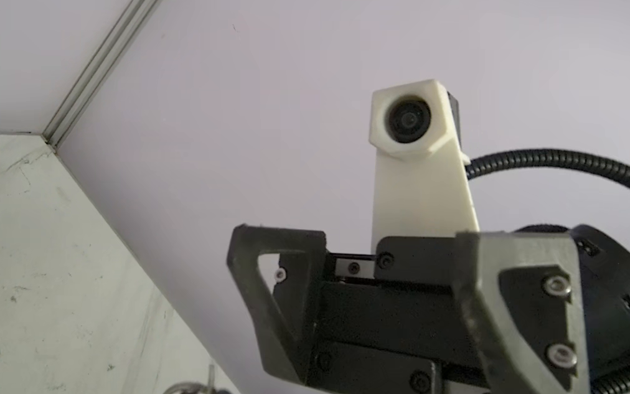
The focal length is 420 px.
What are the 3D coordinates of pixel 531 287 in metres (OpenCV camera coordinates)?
(0.070, 0.029, 0.169)

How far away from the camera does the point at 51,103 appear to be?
2.269 ft

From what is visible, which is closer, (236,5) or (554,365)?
(554,365)

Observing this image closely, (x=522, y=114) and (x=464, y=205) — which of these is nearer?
(x=464, y=205)

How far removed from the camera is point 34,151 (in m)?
0.645

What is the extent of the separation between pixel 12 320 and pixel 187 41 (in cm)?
49.8

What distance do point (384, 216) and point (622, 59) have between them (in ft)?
1.869

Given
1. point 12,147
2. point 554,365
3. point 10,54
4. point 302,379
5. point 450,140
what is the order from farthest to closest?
point 12,147 > point 10,54 > point 450,140 > point 302,379 > point 554,365

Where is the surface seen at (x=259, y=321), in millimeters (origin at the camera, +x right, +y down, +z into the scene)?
(-24, 46, 169)

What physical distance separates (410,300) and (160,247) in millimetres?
643

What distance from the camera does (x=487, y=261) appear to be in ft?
0.430

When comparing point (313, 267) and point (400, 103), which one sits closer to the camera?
point (313, 267)

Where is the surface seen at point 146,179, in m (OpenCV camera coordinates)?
(-0.320, -0.030, 0.740)

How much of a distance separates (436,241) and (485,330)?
7.7cm

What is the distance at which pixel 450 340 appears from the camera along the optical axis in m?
0.193

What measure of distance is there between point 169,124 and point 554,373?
0.681 meters

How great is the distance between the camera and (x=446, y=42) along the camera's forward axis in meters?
0.662

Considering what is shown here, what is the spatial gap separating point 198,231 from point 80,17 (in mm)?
397

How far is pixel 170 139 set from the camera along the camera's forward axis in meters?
0.725

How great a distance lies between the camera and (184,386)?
0.586 meters

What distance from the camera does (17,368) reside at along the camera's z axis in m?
0.393

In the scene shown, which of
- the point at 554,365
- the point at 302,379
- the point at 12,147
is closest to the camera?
the point at 554,365

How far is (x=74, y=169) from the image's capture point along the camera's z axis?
0.754 metres
